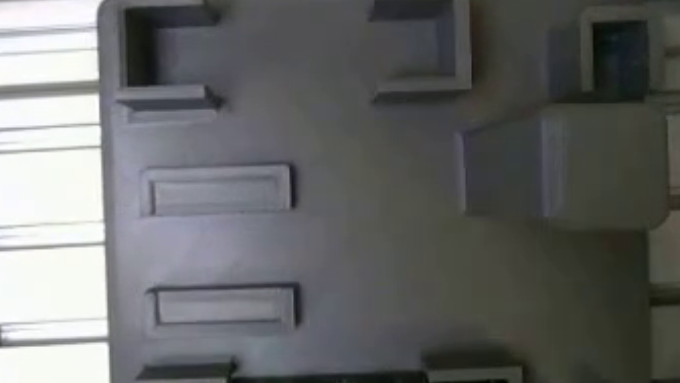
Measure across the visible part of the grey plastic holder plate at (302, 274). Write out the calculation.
Real size ≈ 21.5 cm
Edge pixels: (108, 253), (644, 237)
Size in pixels = √((644 − 108)² + (253 − 237)²) = 536 px
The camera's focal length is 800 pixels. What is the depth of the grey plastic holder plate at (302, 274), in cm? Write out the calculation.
Depth = focal length × real size / size in pixels = 800 × 21.5 / 536 = 32.1 cm
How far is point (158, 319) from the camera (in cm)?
30.8
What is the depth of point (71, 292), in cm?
32.5
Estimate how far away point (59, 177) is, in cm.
32.4
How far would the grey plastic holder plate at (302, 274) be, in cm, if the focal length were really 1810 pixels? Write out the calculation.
Depth = focal length × real size / size in pixels = 1810 × 21.5 / 536 = 72.6 cm
